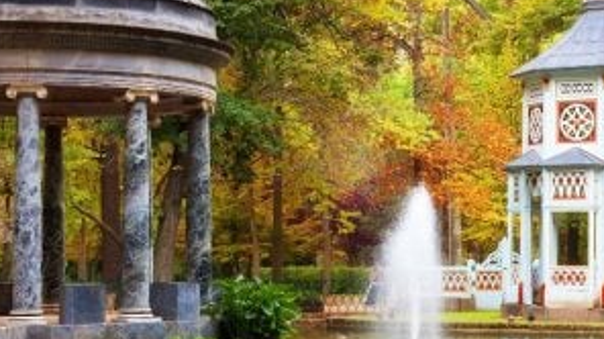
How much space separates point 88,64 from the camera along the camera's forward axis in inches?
852

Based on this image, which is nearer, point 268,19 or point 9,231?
point 268,19

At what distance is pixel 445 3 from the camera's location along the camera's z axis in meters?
47.5

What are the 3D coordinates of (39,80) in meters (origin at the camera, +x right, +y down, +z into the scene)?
(-3.36, -1.14, 21.38)

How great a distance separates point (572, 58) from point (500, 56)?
425 inches

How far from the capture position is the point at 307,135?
36.9 meters

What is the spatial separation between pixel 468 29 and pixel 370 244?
453 inches

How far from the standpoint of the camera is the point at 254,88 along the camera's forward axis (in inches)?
1391

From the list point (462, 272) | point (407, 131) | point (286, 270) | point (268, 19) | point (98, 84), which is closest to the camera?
point (98, 84)

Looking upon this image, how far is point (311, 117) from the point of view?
3674 cm

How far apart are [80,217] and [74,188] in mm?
4562

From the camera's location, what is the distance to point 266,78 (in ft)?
117

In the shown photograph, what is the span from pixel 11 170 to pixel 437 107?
16.4m

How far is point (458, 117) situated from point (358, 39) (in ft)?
52.9

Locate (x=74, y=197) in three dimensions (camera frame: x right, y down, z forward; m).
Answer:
(-5.78, 0.70, 42.41)

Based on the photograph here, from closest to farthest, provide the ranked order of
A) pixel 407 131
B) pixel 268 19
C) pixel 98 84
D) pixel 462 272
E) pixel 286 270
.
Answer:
pixel 98 84 < pixel 268 19 < pixel 407 131 < pixel 462 272 < pixel 286 270

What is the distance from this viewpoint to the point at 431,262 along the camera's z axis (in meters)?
47.1

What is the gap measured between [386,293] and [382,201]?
8.86m

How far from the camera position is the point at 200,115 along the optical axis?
23.9 m

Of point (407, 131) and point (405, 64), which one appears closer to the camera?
point (407, 131)

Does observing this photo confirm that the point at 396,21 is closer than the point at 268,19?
No

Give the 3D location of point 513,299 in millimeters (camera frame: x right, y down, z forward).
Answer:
(5468, 3361, 42475)

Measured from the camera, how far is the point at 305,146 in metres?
38.0
